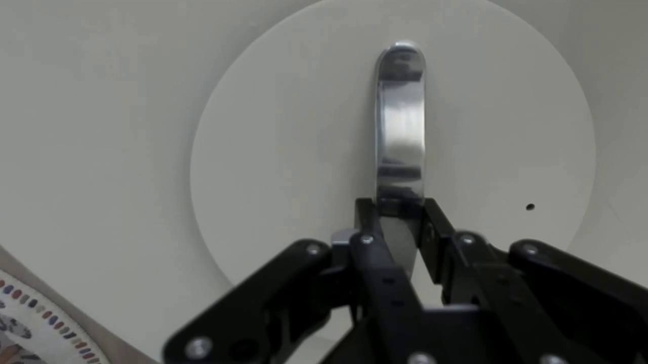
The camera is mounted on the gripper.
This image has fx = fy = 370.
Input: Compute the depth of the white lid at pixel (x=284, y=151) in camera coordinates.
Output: The range from the camera to the white lid at pixel (x=284, y=151) is 7.6 inches.
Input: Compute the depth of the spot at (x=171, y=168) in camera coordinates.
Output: The range from the camera to the spot at (x=171, y=168) is 8.1 inches.
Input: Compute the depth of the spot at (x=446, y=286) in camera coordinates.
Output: The range from the camera to the spot at (x=446, y=286) is 5.1 inches.
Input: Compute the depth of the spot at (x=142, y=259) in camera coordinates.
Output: The range from the camera to the spot at (x=142, y=259) is 9.1 inches.
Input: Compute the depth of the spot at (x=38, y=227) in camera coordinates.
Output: The range from the camera to the spot at (x=38, y=227) is 8.6 inches.
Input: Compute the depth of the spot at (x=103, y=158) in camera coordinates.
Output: The range from the camera to the spot at (x=103, y=158) is 7.9 inches.
